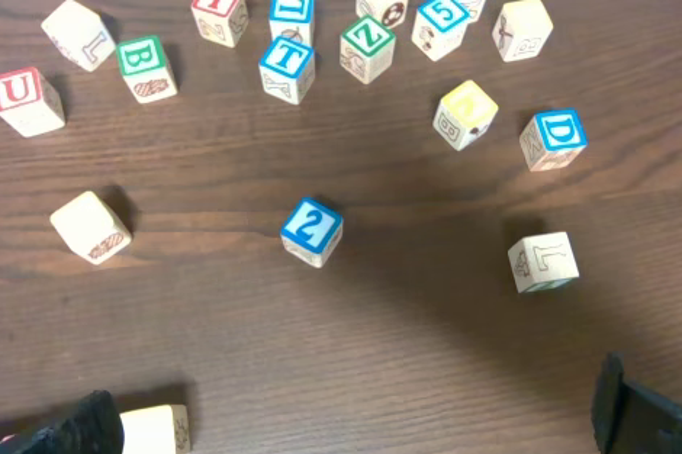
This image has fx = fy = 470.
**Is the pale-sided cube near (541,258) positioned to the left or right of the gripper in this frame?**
Right

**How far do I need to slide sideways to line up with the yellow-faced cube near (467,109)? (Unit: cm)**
7.8 cm to the right

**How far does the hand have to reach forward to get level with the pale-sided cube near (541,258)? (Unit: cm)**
19.5 cm

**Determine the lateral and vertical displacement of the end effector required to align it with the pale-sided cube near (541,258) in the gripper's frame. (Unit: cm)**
11.7 cm to the right / 5.0 cm down

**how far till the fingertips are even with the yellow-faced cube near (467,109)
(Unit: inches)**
10.5 in

